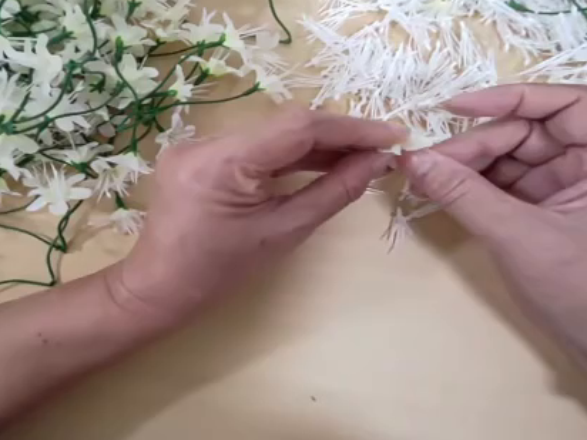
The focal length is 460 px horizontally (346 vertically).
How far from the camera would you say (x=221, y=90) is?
0.24 meters

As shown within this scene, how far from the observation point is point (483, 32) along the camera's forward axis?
0.26m

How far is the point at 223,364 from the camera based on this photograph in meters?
0.25

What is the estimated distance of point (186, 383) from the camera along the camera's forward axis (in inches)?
9.60

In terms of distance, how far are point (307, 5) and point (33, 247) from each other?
0.24 metres

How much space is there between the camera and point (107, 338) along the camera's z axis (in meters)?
0.19

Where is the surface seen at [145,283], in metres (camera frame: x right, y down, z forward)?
(-0.060, 0.033, 0.183)

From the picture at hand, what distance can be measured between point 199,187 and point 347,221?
11.2cm

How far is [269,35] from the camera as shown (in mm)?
225

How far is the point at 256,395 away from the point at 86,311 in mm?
109

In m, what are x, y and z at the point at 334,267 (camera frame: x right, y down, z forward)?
(0.019, 0.031, 0.252)

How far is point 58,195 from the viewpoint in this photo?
0.20 meters

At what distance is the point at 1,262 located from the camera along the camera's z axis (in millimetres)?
233

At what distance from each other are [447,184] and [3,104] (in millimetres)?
180

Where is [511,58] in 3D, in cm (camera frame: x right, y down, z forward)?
(11.8, -11.8, 26.0)

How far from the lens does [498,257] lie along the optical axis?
0.18 metres
